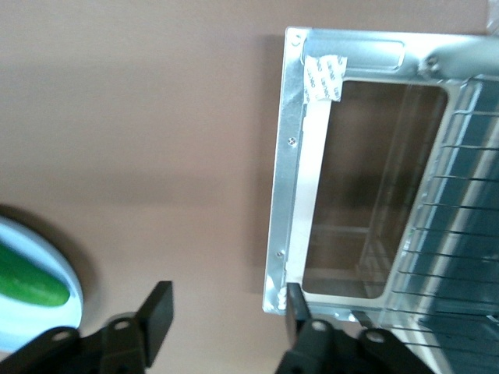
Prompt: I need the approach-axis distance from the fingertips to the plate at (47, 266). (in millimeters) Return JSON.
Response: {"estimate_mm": 198}

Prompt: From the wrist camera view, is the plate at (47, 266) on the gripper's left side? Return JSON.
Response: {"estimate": true}

